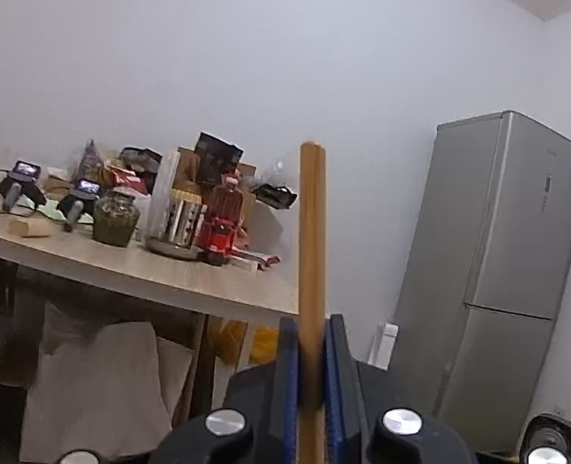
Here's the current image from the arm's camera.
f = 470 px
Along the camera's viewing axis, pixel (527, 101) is 2.573 metres out.
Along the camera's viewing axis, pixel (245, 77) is 2.188 metres out.
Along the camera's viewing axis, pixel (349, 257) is 2.340 metres out.
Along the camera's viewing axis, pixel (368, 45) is 2.326 metres out.
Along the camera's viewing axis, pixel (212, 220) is 1.384 metres out.
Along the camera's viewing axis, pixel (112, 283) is 0.874 metres out.
